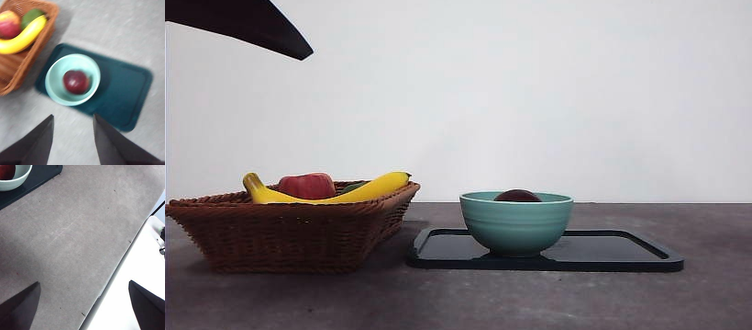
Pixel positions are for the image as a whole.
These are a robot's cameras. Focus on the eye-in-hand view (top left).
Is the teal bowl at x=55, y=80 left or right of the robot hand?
Left.
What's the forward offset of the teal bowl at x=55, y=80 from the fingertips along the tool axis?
24.4 cm.
